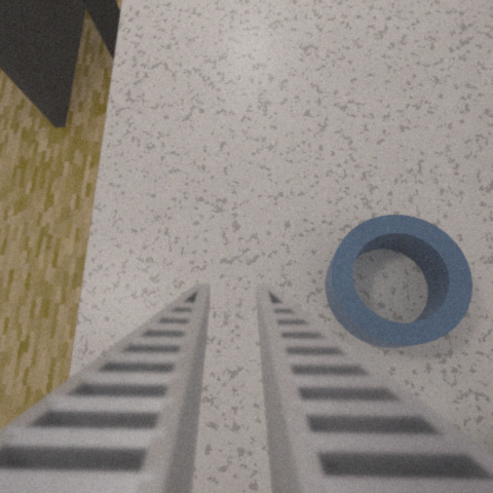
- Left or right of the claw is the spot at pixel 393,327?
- Right.
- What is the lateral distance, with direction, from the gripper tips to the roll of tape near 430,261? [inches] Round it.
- Right: 7 inches.
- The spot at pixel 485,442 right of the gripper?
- Yes.
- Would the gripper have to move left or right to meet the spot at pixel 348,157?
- Right.
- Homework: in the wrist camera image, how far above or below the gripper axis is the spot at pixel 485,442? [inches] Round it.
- Down: 8 inches.
